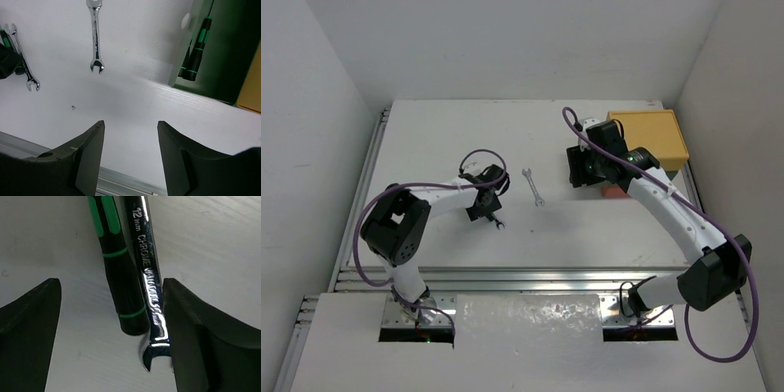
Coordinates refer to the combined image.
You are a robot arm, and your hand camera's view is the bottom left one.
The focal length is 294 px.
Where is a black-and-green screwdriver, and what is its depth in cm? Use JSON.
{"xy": [115, 260], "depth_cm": 14.9}
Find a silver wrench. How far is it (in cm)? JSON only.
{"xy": [141, 240], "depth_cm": 15.4}
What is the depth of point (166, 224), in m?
0.158
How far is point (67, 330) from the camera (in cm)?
18.1
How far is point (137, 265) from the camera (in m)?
0.159
